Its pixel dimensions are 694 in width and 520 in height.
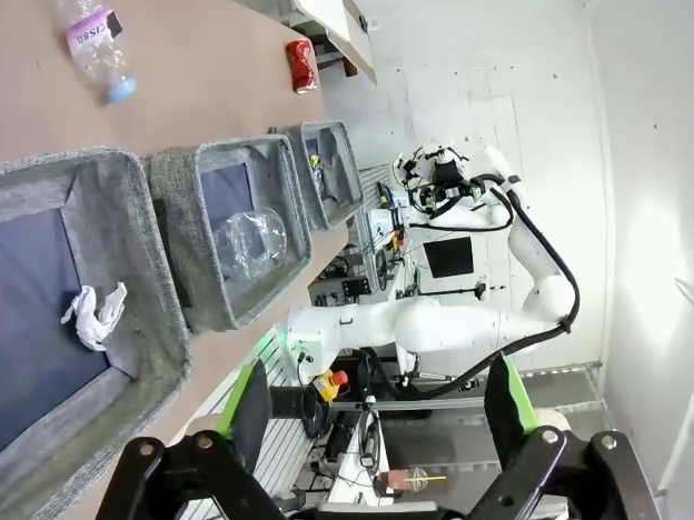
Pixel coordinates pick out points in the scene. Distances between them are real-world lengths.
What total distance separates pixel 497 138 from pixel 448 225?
1.591m

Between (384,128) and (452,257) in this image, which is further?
(384,128)

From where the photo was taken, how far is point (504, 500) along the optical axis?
75 millimetres

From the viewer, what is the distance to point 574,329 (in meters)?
3.475

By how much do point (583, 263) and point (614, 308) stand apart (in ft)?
1.690

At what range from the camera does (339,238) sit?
109.5 centimetres

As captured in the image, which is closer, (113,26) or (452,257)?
(113,26)

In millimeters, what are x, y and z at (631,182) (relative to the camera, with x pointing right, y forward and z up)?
(2199, 2543, 610)

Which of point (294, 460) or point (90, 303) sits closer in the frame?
point (90, 303)

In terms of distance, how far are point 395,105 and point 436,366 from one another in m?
2.532

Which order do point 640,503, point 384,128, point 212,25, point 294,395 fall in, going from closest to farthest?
1. point 640,503
2. point 212,25
3. point 294,395
4. point 384,128

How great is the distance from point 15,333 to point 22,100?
0.204 meters

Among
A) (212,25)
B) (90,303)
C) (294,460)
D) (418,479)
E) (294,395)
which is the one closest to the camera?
(90,303)

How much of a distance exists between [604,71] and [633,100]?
53.4 cm

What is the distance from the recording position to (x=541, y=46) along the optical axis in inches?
112.01

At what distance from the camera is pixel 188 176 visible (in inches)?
15.37

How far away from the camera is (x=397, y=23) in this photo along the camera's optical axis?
3078 millimetres

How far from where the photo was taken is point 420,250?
2870 millimetres

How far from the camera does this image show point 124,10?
0.370 meters

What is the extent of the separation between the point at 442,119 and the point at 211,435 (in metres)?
3.516

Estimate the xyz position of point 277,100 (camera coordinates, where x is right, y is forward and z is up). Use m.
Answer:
(-0.146, 0.792, 0.334)

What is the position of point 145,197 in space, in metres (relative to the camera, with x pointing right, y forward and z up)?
(-0.173, 0.314, 0.054)

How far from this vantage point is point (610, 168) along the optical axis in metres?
2.916
